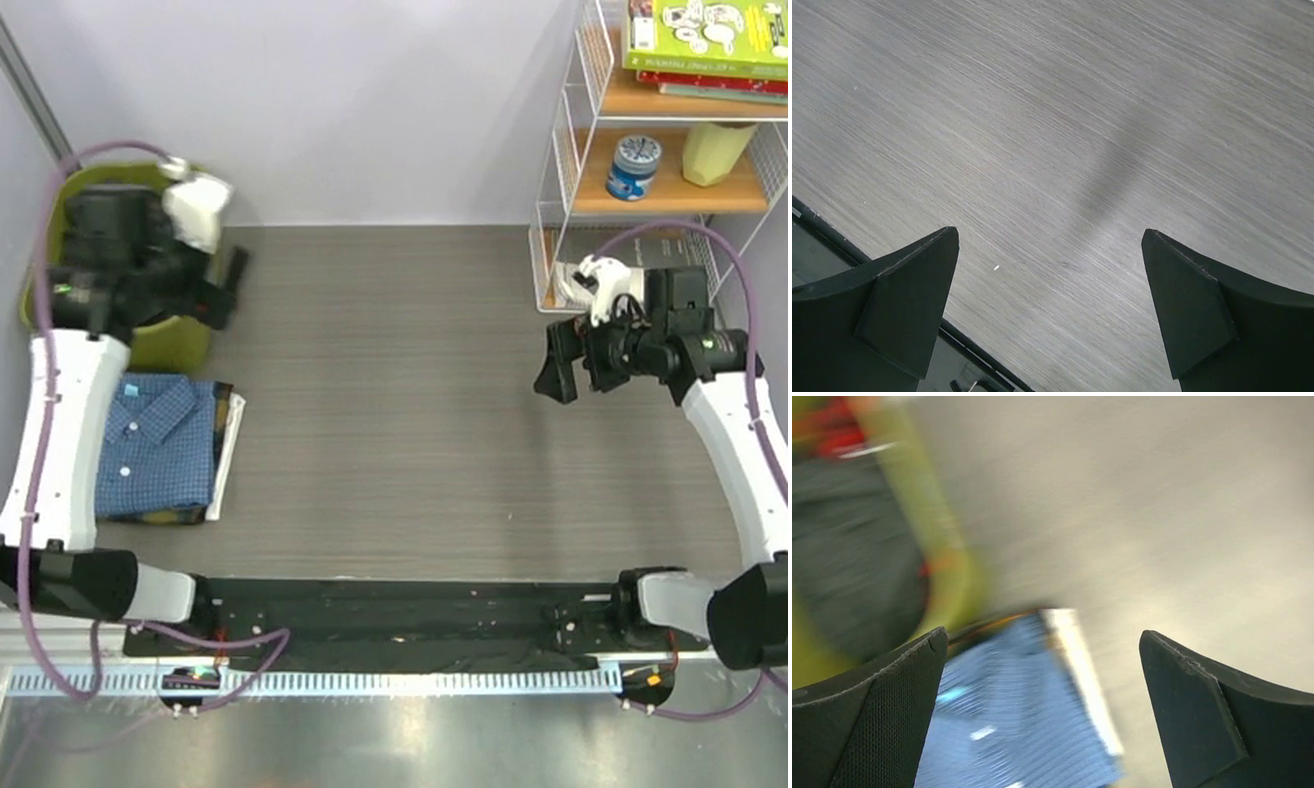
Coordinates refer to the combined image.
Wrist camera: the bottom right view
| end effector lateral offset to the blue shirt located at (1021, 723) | left by 1.4 in |
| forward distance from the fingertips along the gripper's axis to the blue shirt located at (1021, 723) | 1.6 in |
